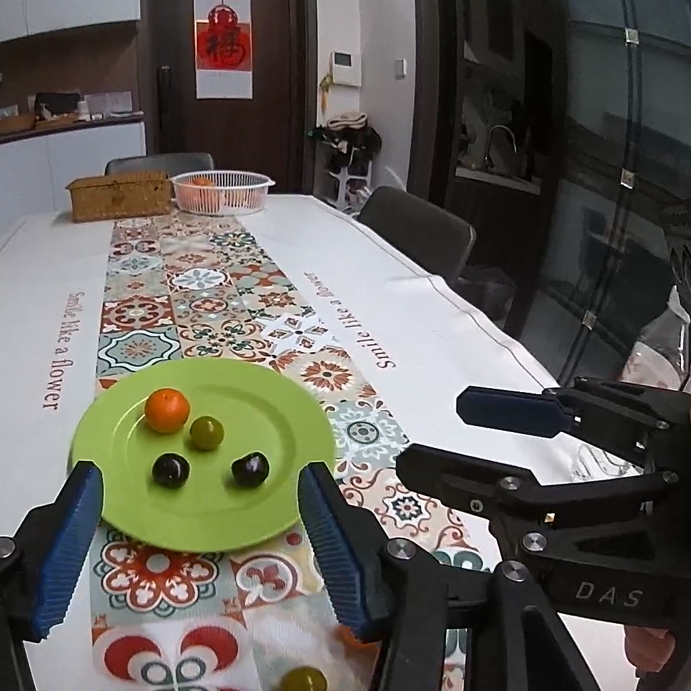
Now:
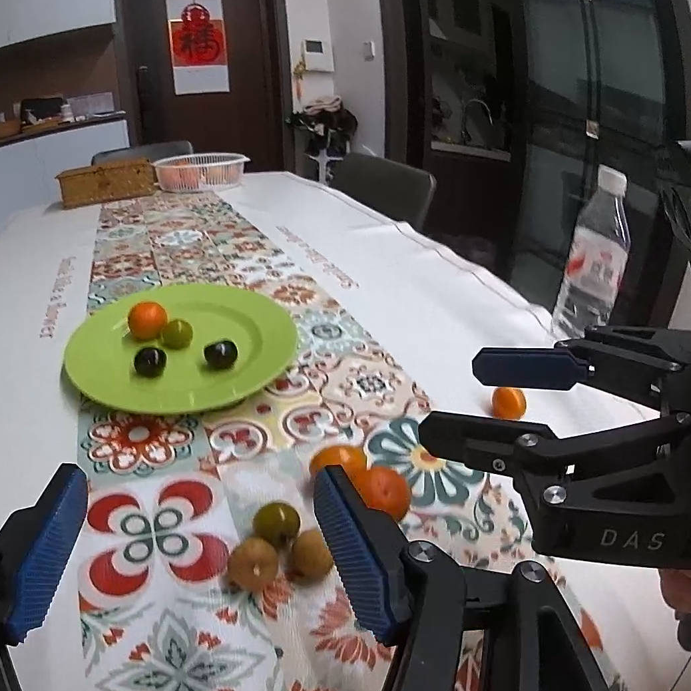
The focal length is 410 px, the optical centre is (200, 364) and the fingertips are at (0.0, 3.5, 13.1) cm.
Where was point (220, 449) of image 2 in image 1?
[246, 589]
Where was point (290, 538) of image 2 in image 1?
out of view
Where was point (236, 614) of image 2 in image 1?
out of view
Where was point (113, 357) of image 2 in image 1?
[128, 455]
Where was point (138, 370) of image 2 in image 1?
[157, 480]
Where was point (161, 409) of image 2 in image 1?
[183, 545]
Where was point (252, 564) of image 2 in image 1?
out of view
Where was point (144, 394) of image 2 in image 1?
[163, 516]
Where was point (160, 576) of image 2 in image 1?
out of view
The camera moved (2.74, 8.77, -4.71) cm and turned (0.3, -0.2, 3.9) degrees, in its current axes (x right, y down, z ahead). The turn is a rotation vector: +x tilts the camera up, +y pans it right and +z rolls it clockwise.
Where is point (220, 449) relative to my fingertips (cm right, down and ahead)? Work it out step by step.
Match in image 1: (246, 589)
Lens distortion: too large to triangulate
Depth by eye ≈ 28.8 cm
Right of the camera = (x − centre x) × depth / focal length = (220 − 200) × 28.8 / 410 = 1.4 cm
Down from the camera = (y − centre y) × depth / focal length = (449 − 364) × 28.8 / 410 = 6.0 cm
Offset = (right, down, depth) − fingertips = (1.4, 6.0, 28.8) − (0.0, 3.5, 13.1) = (1.4, 2.5, 15.7) cm
Between the fingers? no
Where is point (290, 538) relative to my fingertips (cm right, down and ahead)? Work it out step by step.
Match in image 1: out of view, so can't triangulate
Depth by eye ≈ 20.7 cm
Right of the camera ≈ 5.0 cm
Down from the camera ≈ 9.5 cm
Offset = (right, down, depth) − fingertips = (5.0, 9.5, 20.7) − (0.0, 3.5, 13.1) = (5.0, 6.0, 7.6) cm
Between the fingers? no
